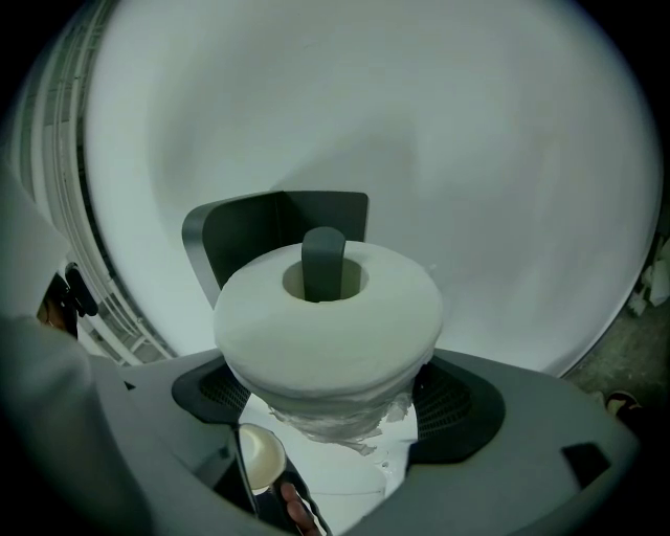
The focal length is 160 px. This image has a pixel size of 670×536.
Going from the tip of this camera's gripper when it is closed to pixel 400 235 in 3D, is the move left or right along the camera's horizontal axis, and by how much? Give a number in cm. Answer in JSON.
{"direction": "right", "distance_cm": 6.9}

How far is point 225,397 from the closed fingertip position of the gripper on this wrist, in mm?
77

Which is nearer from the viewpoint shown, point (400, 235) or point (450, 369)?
point (450, 369)

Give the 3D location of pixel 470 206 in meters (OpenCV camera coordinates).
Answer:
(0.121, -0.055, 0.109)

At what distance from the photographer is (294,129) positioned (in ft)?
0.36

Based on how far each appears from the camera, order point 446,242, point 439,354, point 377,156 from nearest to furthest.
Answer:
1. point 439,354
2. point 377,156
3. point 446,242

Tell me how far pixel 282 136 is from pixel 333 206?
0.08 meters

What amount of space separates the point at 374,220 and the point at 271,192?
0.10 meters

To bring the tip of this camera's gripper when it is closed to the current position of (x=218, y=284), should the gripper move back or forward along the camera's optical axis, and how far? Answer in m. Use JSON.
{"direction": "back", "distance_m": 0.022}

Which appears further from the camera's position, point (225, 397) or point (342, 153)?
point (342, 153)

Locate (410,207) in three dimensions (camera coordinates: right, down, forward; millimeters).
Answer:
(67, -53, 125)

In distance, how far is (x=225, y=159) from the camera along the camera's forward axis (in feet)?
0.44

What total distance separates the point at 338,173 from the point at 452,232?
0.12m

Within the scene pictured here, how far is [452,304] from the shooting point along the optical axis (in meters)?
0.16

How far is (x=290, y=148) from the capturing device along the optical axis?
0.393 feet

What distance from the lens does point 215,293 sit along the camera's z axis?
91 millimetres

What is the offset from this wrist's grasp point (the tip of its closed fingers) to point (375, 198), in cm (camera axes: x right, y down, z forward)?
(4.3, -11.4, 2.2)

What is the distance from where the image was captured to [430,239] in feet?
0.44

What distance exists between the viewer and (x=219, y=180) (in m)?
0.15

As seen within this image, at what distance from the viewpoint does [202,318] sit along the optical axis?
34.4 centimetres

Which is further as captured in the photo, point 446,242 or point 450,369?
point 446,242

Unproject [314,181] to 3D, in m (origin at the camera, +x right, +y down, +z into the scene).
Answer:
(-0.017, -0.078, 0.132)

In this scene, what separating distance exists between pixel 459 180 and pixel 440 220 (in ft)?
0.13

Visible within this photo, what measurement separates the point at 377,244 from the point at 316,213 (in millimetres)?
65

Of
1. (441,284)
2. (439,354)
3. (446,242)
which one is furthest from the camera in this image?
(441,284)

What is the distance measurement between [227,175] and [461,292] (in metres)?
0.29

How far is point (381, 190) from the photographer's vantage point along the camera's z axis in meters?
0.12
